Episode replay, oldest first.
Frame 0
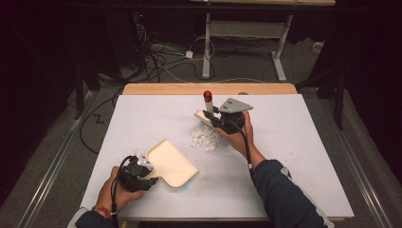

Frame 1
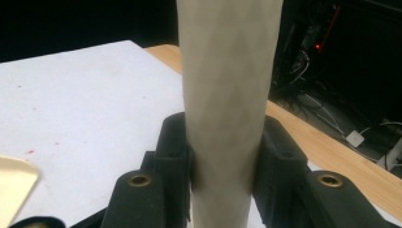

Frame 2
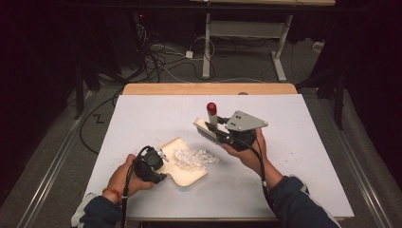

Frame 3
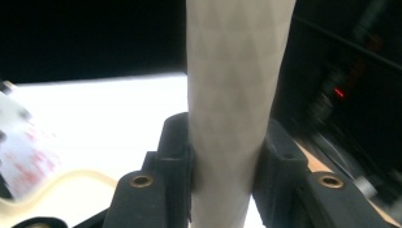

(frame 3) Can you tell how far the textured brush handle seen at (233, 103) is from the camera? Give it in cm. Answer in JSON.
{"result_cm": 7.3}
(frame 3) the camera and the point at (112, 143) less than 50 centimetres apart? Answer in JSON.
{"result": true}
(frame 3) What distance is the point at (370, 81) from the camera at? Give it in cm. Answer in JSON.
{"result_cm": 166.7}
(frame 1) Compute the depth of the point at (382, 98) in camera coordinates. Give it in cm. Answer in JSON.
{"result_cm": 146.0}
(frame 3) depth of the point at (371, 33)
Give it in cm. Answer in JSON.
{"result_cm": 174.9}
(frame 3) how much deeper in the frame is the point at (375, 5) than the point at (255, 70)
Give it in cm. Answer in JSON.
{"result_cm": 162.3}
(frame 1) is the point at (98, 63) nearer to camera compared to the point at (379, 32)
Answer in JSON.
{"result": true}
